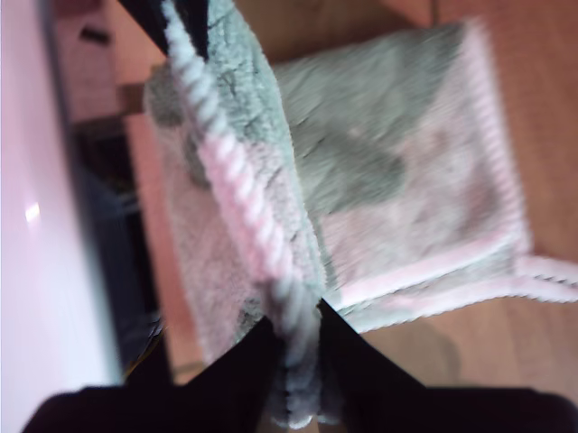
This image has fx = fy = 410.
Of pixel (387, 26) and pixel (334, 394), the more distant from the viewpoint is pixel (387, 26).
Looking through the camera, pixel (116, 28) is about 21 centimeters away.
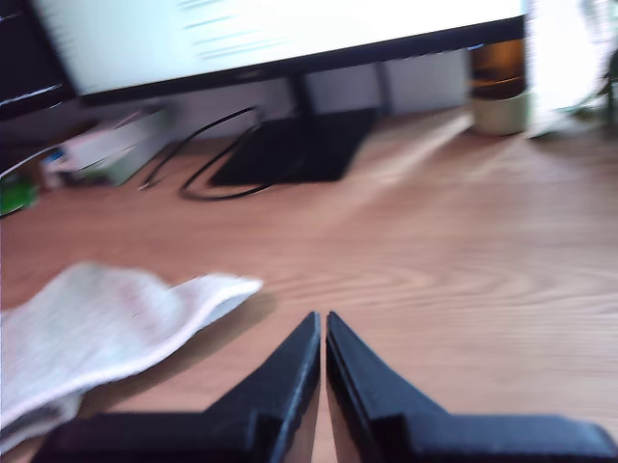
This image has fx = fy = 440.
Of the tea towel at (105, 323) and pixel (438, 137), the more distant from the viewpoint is pixel (438, 137).
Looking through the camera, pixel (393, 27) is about 39 centimeters away.
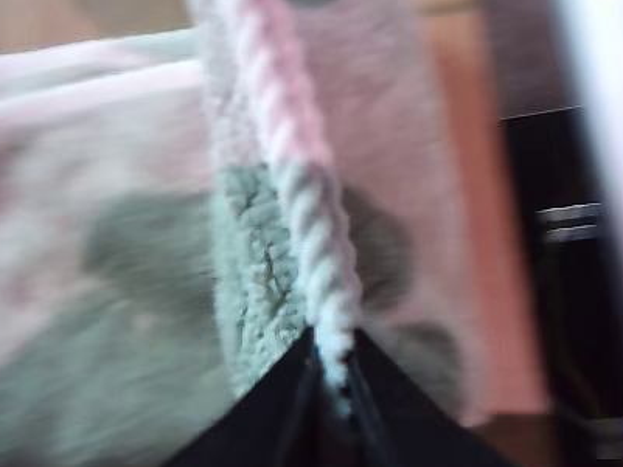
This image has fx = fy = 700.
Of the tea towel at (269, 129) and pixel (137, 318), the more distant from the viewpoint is pixel (137, 318).
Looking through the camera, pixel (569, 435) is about 21 centimeters away.
